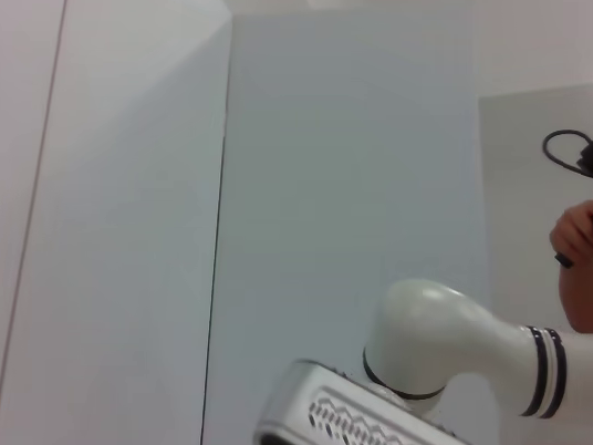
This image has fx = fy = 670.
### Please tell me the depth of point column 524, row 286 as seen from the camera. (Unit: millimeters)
1922

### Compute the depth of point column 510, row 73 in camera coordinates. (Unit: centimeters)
216.0

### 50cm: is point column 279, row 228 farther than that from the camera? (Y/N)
Y.

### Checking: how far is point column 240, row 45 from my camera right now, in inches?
43.2

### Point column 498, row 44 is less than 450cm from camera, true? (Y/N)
Y.

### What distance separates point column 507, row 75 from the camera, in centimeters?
216.2

